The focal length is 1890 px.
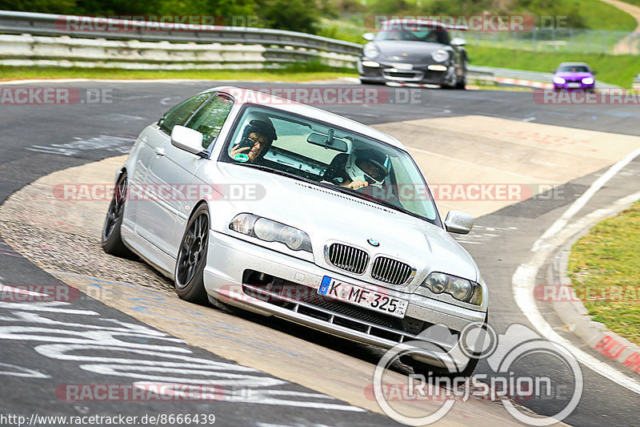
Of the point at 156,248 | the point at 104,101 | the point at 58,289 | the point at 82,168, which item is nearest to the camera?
the point at 58,289

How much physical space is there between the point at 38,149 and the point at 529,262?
6.63 meters

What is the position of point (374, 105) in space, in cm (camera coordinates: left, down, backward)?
(-129, -254, -4428)

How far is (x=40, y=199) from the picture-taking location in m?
18.8

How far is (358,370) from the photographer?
36.6 ft

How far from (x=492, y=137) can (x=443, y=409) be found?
93.0 feet

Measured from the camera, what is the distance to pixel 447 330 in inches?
479

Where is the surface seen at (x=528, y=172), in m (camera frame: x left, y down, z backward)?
(-3.65, -0.71, -33.03)

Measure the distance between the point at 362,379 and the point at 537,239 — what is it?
48.2 feet

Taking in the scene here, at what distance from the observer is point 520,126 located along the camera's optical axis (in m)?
41.8

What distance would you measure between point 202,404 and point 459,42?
141ft

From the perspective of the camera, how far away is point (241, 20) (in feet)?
243

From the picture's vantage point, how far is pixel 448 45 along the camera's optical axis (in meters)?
49.9

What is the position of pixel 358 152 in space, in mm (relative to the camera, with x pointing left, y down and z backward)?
(-296, -474, -14695)

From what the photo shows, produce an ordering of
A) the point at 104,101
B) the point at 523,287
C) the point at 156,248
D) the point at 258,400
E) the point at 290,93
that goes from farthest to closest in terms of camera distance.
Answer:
1. the point at 290,93
2. the point at 104,101
3. the point at 523,287
4. the point at 156,248
5. the point at 258,400

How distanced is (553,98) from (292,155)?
43613 mm

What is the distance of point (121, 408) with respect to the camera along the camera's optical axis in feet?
25.0

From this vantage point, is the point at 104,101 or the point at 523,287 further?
the point at 104,101

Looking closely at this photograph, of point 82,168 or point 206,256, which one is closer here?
point 206,256

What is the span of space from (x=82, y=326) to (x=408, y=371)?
3674 millimetres

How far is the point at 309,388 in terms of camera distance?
9.20 meters

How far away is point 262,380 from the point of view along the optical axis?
909cm

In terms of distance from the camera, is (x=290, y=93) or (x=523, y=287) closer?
(x=523, y=287)
